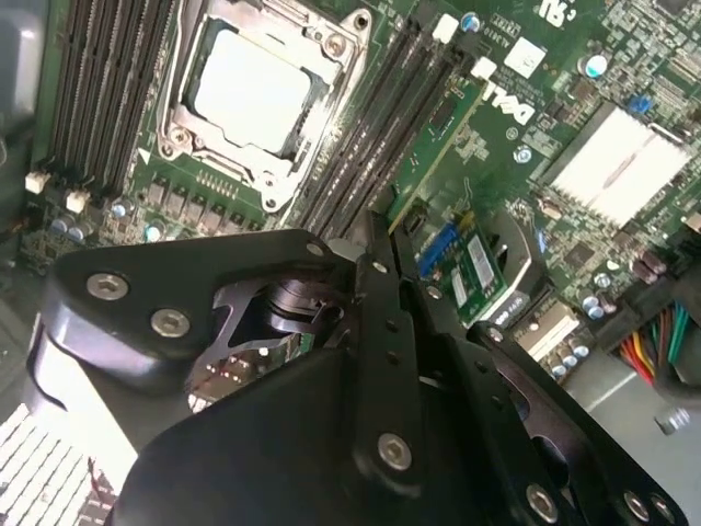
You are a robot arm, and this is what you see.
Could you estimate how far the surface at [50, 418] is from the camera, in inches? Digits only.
3.2
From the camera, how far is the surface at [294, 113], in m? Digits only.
0.193
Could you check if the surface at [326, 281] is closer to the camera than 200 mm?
yes
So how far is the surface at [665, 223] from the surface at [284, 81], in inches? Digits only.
7.8
